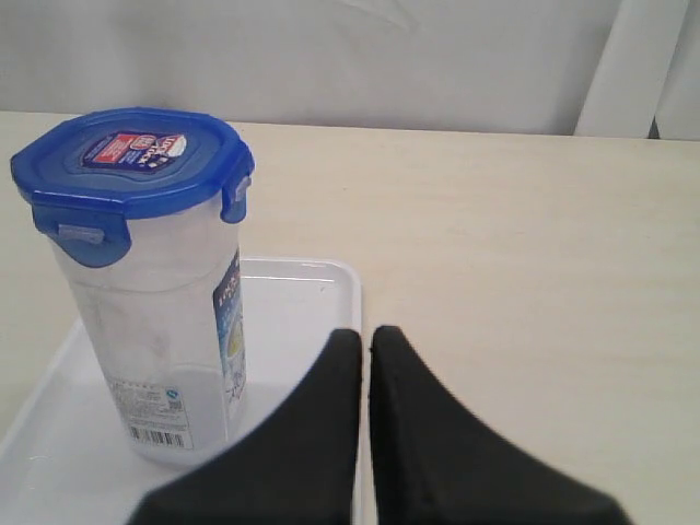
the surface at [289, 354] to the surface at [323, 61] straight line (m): 0.436
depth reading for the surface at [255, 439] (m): 0.072
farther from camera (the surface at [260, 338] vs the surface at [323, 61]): surface at [323, 61]
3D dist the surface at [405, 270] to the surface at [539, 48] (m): 0.380
